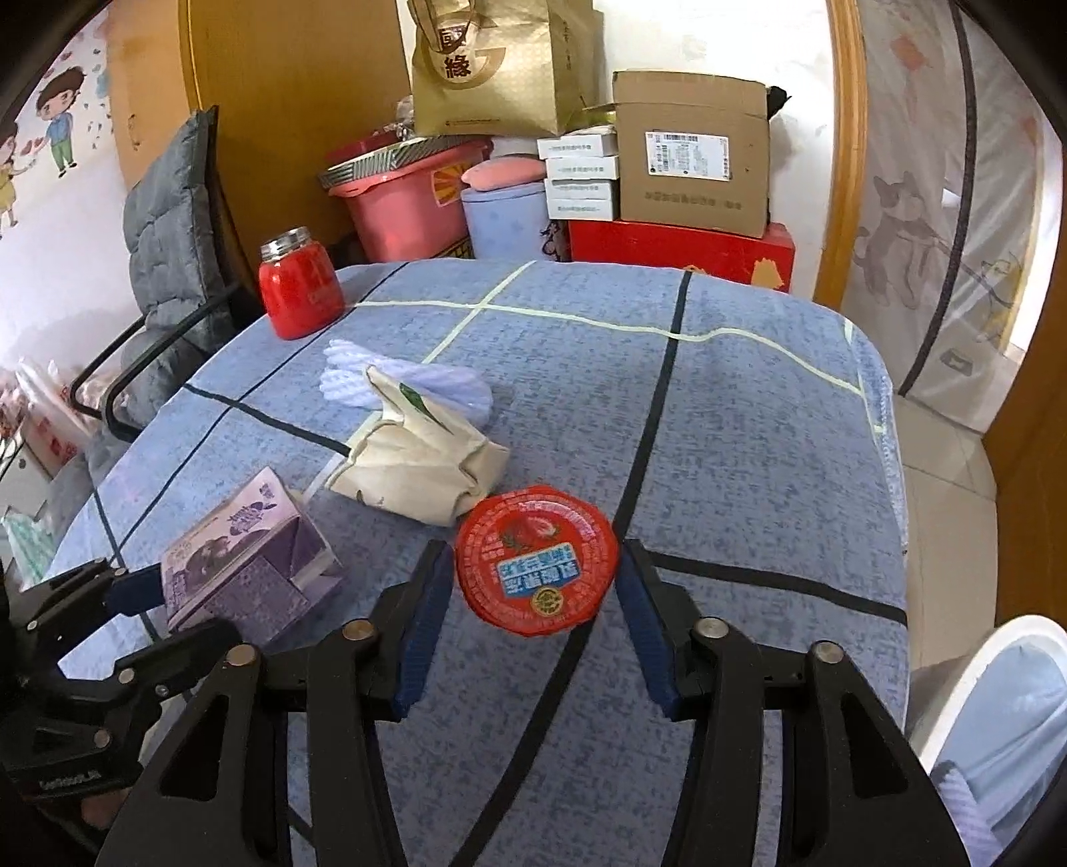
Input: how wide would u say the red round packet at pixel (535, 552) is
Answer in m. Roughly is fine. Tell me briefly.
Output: The width of the red round packet at pixel (535, 552) is 0.05 m.
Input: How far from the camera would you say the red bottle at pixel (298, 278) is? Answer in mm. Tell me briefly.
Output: Along the camera's viewing axis, the red bottle at pixel (298, 278) is 323 mm out.
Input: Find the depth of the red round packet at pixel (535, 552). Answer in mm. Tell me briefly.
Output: The z-distance from the camera to the red round packet at pixel (535, 552) is 116 mm.
